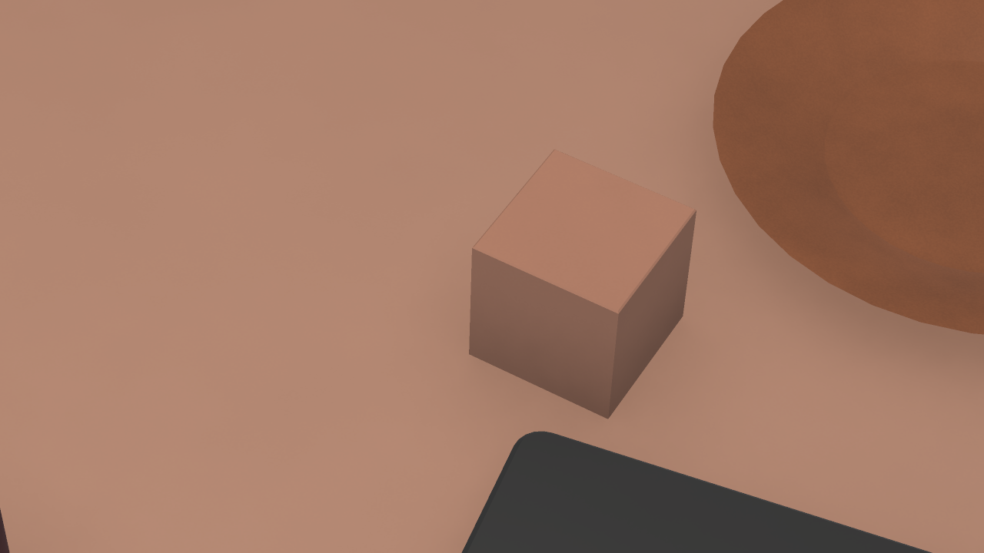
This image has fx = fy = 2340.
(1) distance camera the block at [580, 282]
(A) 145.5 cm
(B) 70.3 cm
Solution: (B)
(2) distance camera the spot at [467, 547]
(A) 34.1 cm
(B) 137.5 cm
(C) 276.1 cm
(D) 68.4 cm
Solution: (D)
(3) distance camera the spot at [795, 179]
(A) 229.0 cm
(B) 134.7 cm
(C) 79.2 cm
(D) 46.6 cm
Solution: (C)
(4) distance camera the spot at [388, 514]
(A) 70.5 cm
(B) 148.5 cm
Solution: (A)
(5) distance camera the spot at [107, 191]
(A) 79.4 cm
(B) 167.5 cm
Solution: (A)
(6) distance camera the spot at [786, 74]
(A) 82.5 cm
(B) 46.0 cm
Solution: (A)
